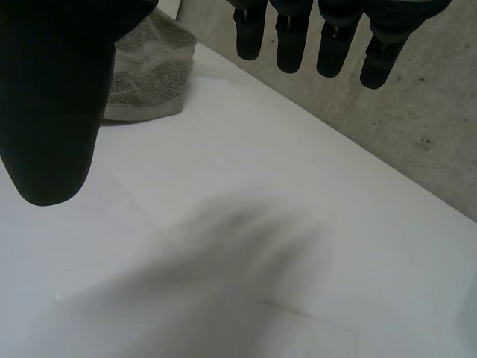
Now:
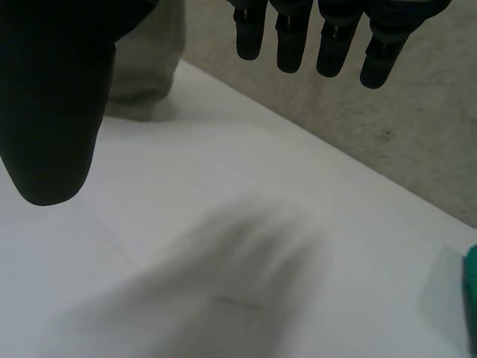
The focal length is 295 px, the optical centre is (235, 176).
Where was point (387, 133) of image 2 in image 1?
[427, 141]
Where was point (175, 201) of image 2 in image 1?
[221, 203]
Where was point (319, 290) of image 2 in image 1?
[359, 302]
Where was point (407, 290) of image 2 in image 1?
[447, 309]
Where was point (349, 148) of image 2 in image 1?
[385, 154]
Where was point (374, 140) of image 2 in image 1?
[412, 148]
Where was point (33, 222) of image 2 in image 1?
[95, 218]
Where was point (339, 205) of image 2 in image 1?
[377, 215]
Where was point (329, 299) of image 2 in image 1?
[368, 312]
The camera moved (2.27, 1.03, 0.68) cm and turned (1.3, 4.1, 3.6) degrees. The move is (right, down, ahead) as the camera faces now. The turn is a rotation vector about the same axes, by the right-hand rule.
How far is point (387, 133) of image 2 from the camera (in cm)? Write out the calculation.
In image 1: (427, 141)
Lens distortion: small
Corrected for the turn = (427, 141) rotated by (-1.3, -4.1, -3.6) degrees = (396, 138)
Shift in x = 396 − 387 = 9 px, too small to triangulate
Depth by eye ≈ 58.0 cm
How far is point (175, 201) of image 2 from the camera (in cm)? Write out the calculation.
In image 1: (221, 203)
Lens distortion: small
Corrected for the turn = (221, 203) rotated by (-1.3, -4.1, -3.6) degrees = (202, 211)
Shift in x = 202 − 175 = 27 px
Pixels from centre = 202 − 235 = -33 px
Depth = (focal length × move right − pixels from centre × move ahead) ÷ shift = (295 × 2.27 − (-33) × 0.68) ÷ 27 = (669.65 − (-22.44)) ÷ 27 = 692.09 ÷ 27 = 25.6 cm
